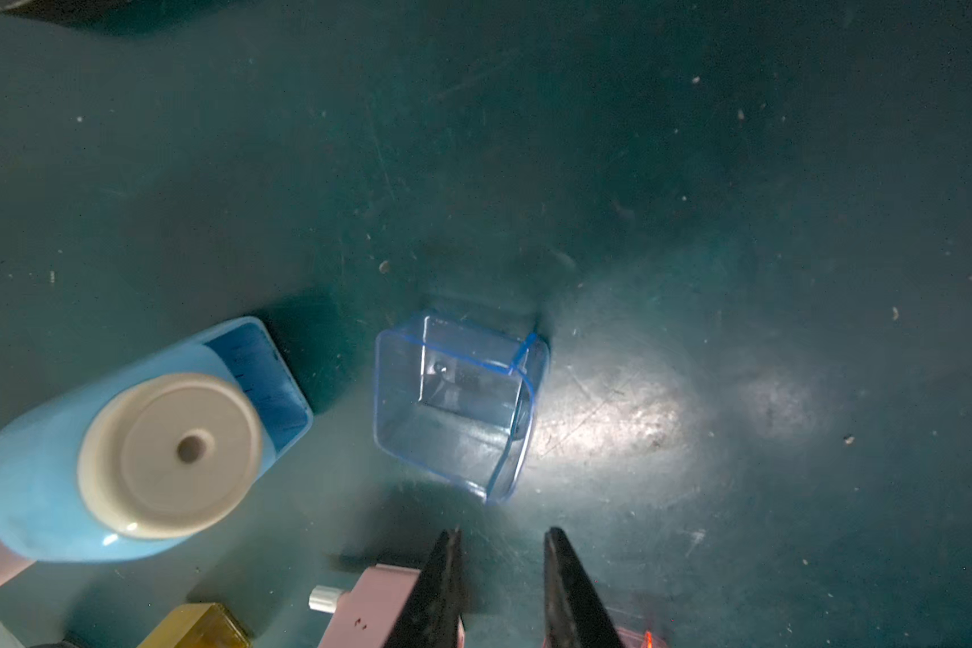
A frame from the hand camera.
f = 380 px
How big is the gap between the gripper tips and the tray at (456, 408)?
About 3.2 inches.
